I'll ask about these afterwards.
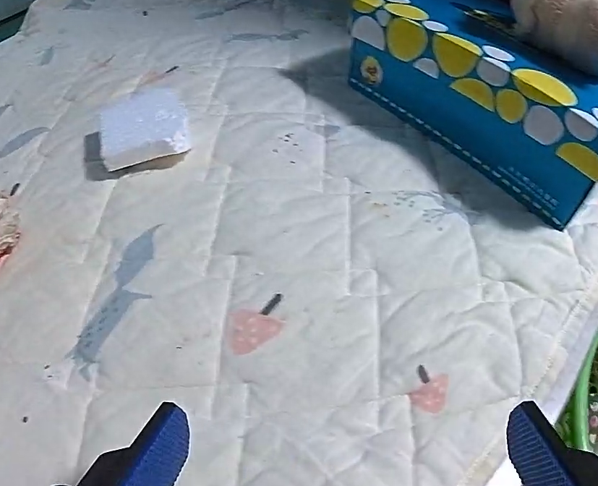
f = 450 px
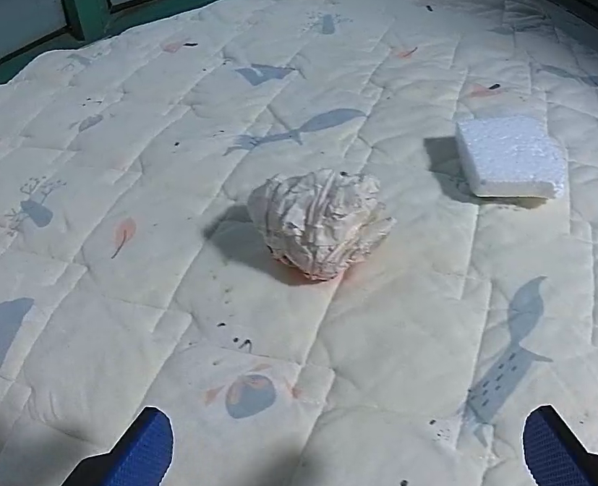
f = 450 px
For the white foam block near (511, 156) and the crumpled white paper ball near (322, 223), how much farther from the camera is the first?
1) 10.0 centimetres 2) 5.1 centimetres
2
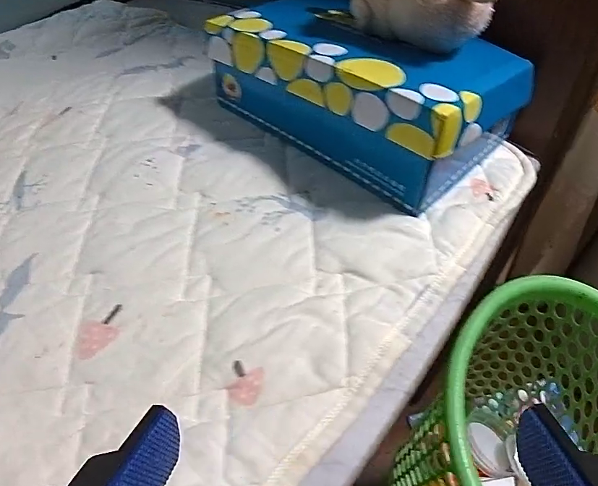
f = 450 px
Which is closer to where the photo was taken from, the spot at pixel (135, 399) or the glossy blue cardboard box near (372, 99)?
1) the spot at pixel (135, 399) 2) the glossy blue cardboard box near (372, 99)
1
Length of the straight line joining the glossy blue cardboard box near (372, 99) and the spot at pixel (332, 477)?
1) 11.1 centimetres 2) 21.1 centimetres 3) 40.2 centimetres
2
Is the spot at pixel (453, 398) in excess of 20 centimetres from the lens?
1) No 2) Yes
2
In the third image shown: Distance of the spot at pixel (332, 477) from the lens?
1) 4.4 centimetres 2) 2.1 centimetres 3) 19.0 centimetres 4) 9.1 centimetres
3
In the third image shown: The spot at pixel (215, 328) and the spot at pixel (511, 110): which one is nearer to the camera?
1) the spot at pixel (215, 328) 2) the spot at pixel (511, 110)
1
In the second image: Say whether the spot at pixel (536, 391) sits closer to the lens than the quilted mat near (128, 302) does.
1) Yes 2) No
1
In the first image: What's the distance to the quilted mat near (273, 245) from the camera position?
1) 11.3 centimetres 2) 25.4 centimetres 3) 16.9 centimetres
2
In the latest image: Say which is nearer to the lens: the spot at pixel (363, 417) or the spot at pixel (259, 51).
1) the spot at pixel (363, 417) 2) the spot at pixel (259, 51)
1
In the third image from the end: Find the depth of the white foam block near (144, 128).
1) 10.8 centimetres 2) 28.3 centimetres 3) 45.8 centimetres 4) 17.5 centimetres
2
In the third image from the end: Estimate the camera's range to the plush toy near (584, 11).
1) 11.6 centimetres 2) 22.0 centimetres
2
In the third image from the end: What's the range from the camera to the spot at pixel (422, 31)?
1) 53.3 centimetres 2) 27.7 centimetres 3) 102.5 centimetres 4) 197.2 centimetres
2
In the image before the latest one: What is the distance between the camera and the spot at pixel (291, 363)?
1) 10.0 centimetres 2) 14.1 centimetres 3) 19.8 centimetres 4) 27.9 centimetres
3
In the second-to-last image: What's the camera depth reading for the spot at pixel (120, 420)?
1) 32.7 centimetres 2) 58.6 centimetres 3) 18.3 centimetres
3
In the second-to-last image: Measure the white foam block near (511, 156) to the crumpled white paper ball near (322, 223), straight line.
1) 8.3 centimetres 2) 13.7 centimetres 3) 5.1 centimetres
2
